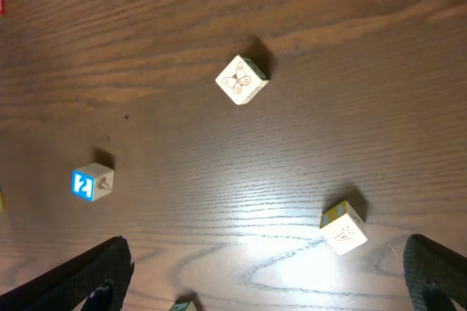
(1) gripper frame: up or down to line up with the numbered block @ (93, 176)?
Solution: down
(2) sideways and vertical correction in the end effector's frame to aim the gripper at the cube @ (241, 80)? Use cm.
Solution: left: 1.9, up: 3.0
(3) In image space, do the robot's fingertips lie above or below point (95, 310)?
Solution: above
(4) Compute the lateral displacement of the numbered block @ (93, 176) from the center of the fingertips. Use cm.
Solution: left: 18.6
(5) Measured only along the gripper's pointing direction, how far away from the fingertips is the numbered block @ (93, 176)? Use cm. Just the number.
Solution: 19.3
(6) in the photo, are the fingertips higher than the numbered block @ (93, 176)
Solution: no
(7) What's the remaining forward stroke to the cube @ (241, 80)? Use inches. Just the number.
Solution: 6.6
